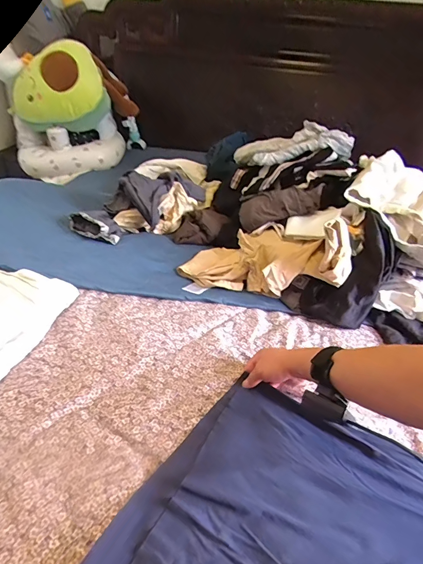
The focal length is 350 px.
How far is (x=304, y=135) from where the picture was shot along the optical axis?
941 mm

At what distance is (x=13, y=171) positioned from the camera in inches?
62.56

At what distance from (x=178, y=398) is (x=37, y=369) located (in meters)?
0.247

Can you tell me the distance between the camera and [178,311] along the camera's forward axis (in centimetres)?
74.6

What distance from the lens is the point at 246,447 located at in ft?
1.622

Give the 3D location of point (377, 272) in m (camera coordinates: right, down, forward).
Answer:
(0.327, -0.019, 0.692)

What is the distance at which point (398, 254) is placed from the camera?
75.0cm

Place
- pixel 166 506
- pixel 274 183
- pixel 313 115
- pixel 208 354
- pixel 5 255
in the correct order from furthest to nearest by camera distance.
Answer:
pixel 313 115, pixel 274 183, pixel 5 255, pixel 208 354, pixel 166 506

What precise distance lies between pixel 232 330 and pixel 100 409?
0.294 m

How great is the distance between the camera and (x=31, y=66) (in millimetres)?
1307

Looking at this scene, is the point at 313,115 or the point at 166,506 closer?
the point at 166,506

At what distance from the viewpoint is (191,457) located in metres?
0.478

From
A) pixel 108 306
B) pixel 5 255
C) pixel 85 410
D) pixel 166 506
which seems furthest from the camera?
pixel 5 255

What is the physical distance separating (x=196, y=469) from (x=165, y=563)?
4.19 inches

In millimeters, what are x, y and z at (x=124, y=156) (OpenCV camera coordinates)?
(-398, -573, 1633)

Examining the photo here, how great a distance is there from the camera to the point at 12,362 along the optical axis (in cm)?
59.9

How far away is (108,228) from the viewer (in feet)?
2.822

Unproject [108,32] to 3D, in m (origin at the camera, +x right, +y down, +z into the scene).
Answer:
(-0.454, -1.104, 1.585)

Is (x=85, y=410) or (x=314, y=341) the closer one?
(x=85, y=410)

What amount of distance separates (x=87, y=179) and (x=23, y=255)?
30.02 inches

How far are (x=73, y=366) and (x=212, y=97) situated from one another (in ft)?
4.685

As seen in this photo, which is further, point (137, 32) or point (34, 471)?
point (137, 32)

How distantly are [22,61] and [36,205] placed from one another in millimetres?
807
